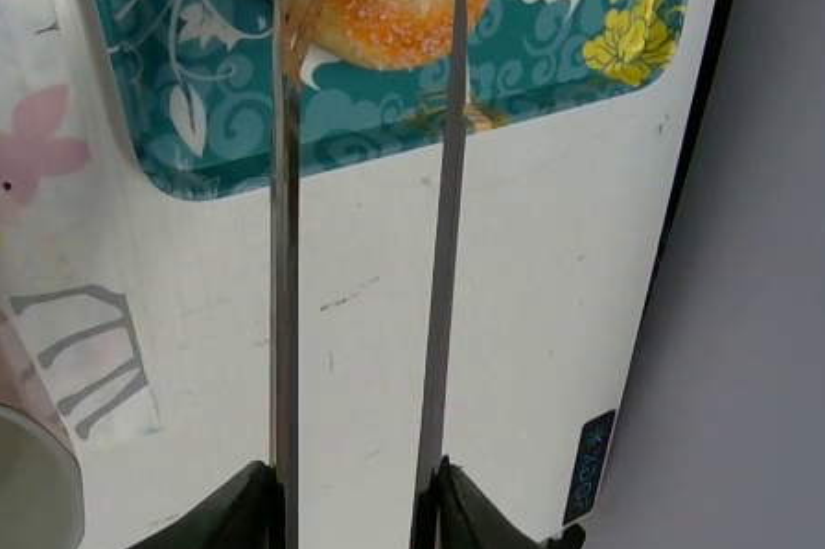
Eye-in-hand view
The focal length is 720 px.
How far the fingers are from the doughnut at (385, 19) (centimeters)? Just the number.

16.2

Say whether the teal floral tray at (582, 23) is less than 70 cm from the pincer tips.

Yes.

